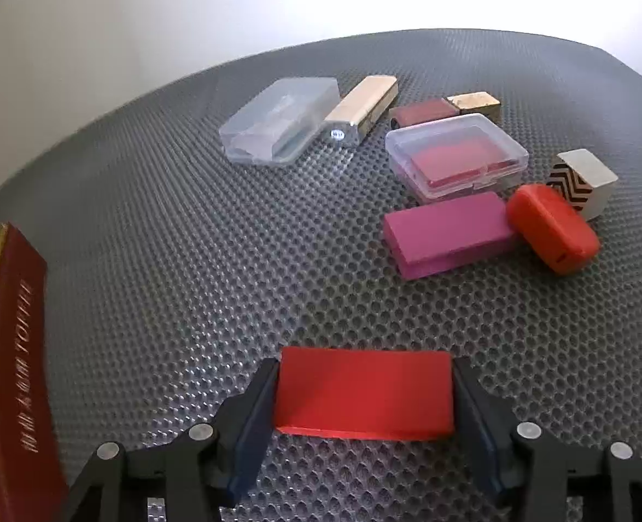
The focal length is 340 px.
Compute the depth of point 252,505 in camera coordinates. 108mm.
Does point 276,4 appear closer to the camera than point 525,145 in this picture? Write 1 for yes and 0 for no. 0
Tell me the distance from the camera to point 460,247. 147mm.
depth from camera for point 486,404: 80mm.
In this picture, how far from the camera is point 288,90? 244mm.
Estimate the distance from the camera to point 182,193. 235mm.
